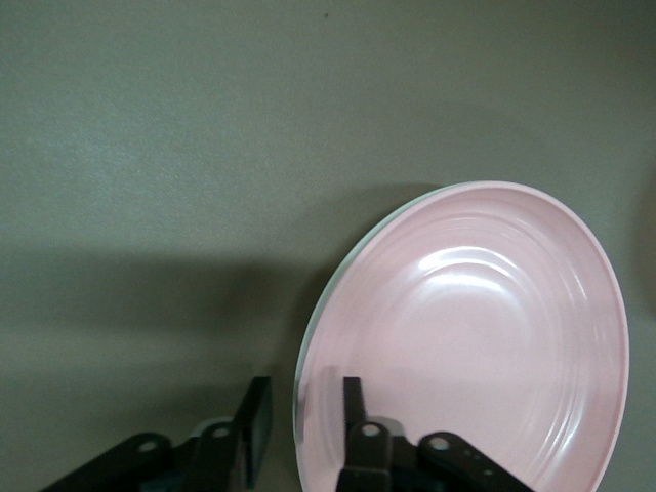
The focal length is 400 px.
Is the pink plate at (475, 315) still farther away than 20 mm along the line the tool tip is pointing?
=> Yep
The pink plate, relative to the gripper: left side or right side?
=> right
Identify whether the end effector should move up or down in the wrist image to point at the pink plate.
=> up
